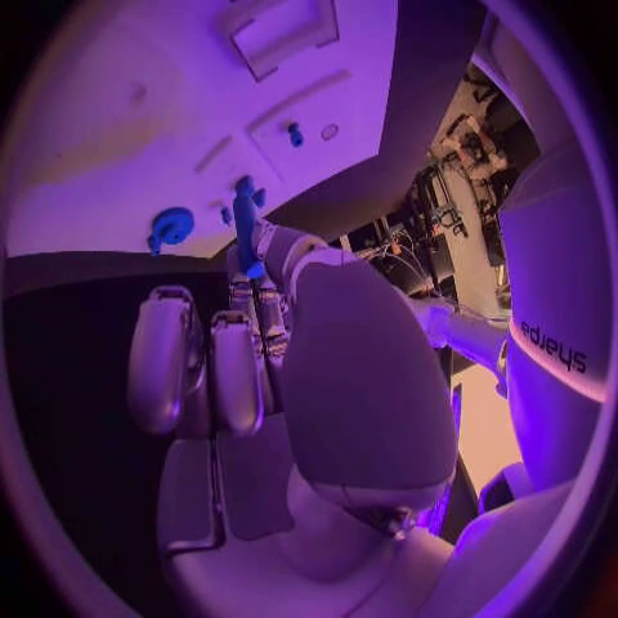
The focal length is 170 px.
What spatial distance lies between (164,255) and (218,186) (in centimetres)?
17.4

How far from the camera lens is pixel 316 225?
0.474m

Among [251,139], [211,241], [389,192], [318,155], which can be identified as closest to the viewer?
[251,139]

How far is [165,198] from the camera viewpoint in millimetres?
150

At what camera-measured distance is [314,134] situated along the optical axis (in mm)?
166

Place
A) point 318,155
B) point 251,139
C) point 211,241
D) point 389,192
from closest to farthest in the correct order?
point 251,139, point 318,155, point 211,241, point 389,192

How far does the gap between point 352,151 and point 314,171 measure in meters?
0.065

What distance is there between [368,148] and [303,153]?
4.76 inches

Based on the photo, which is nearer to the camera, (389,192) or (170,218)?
(170,218)

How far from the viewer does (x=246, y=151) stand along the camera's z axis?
6.11 inches

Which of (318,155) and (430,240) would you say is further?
(430,240)

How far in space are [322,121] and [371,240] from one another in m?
1.554

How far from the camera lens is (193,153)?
0.411 ft

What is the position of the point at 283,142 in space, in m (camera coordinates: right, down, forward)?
(-0.024, -0.152, 0.163)

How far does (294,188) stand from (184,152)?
18.4 cm

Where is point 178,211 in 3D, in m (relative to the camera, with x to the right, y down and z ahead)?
(-0.163, -0.100, 0.175)

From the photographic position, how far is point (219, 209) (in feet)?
0.740

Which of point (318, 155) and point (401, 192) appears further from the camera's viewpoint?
point (401, 192)

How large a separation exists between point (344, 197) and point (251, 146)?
10.86 inches

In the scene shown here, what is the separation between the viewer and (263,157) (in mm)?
174

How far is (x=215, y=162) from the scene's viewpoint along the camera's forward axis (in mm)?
150

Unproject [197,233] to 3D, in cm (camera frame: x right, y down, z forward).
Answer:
(-18.3, -10.2, 25.2)

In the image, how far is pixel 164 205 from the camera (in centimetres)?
15.6
